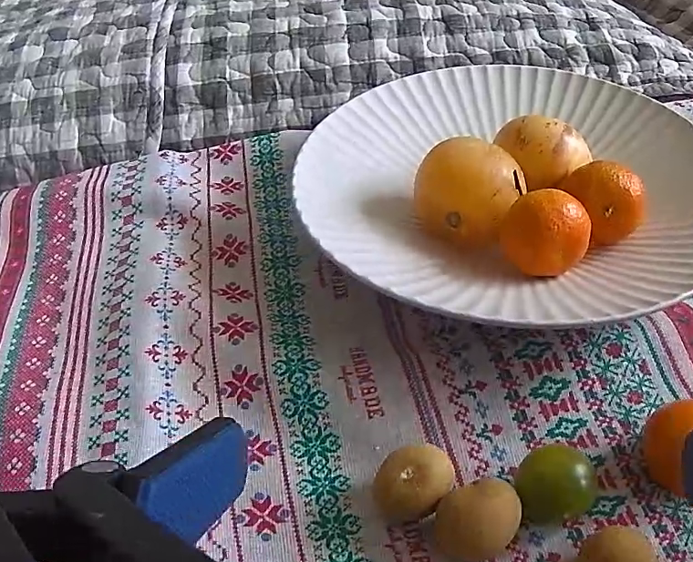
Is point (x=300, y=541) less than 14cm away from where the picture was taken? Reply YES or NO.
NO
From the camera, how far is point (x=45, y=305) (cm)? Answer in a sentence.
Point (x=45, y=305) has a depth from the camera of 31.3cm.
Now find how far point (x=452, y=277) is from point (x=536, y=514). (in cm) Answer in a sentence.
The actual distance between point (x=536, y=514) and point (x=452, y=277) is close to 10.6cm.
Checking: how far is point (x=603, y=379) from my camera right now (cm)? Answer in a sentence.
Point (x=603, y=379) appears at a camera distance of 25.1cm.
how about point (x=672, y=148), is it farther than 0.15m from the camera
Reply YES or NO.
YES
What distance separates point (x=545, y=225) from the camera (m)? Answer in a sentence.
Measured from the camera, point (x=545, y=225) is 0.265m away.
